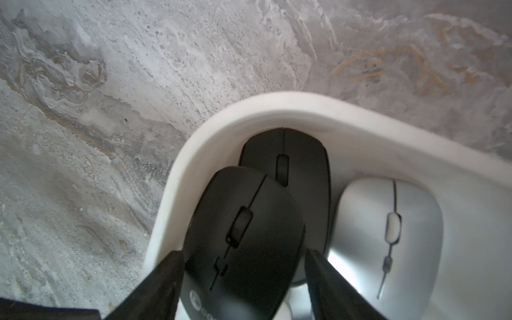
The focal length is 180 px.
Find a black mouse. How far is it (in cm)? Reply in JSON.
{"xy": [242, 246], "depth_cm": 8.0}
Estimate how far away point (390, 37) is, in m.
0.106
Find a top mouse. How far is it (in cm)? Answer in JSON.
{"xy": [281, 151], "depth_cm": 10.5}
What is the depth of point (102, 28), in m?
0.142
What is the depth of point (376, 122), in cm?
5.7
